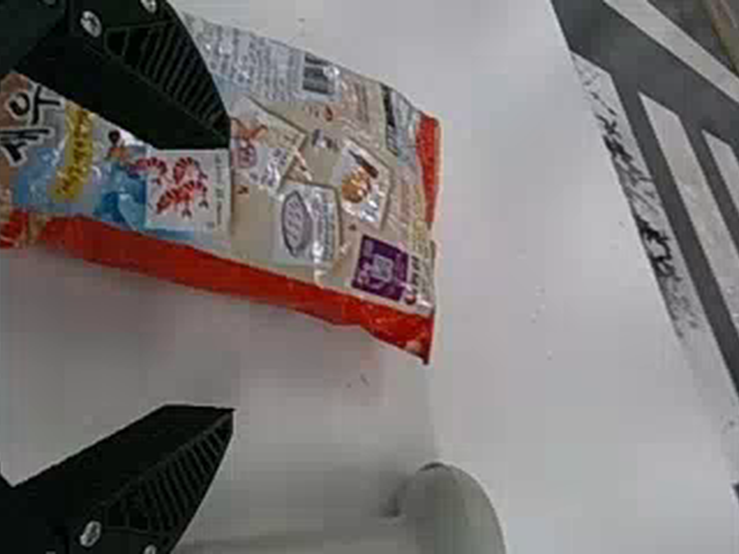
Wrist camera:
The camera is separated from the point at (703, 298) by 240.2 centimetres.
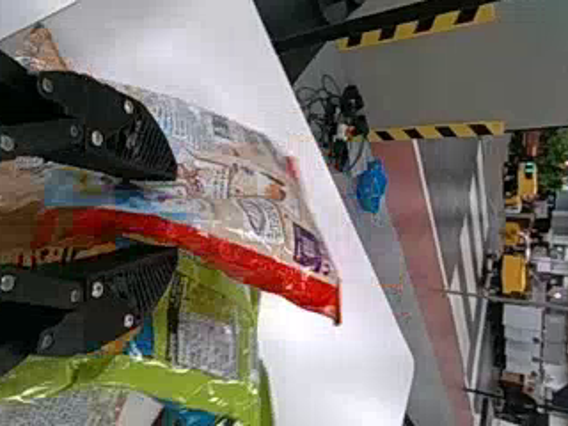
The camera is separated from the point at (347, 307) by 72.5 centimetres.
